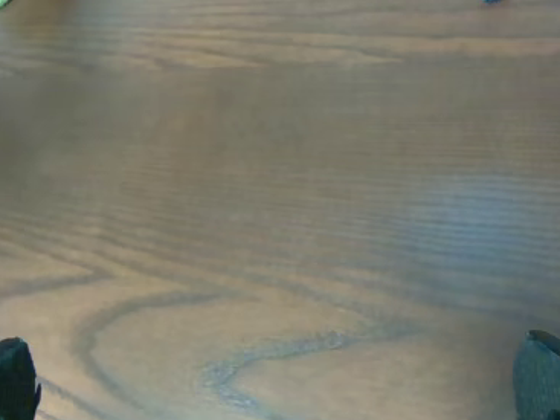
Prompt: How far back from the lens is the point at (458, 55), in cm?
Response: around 32.4 centimetres

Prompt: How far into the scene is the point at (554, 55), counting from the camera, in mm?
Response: around 303 millimetres

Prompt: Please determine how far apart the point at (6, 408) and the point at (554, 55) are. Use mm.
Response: around 332 millimetres

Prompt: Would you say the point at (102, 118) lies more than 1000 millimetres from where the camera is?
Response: no

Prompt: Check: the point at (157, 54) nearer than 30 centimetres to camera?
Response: no

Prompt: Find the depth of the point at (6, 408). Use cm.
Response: around 8.8 centimetres

